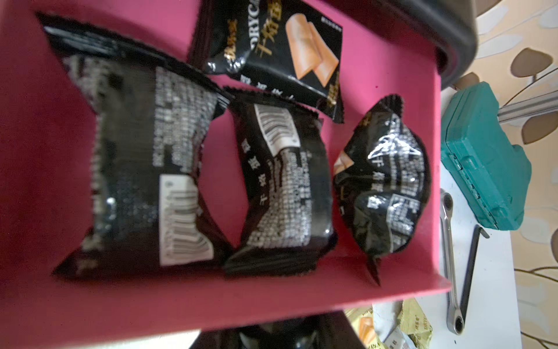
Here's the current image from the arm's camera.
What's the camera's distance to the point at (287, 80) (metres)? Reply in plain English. Seen from the camera, the point at (287, 80) lies at a depth of 0.088 m.
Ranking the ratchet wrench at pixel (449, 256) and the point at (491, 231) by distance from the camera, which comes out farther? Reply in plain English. Between the ratchet wrench at pixel (449, 256) and the point at (491, 231), the more distant from the lens is the point at (491, 231).
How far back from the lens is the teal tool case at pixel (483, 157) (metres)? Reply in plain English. In this image, the depth of the teal tool case at pixel (483, 157) is roughly 0.356 m.
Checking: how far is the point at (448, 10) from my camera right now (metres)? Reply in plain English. The camera sees the point at (448, 10) at a depth of 0.083 m.
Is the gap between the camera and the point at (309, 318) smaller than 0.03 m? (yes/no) No
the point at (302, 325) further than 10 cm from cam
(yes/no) No
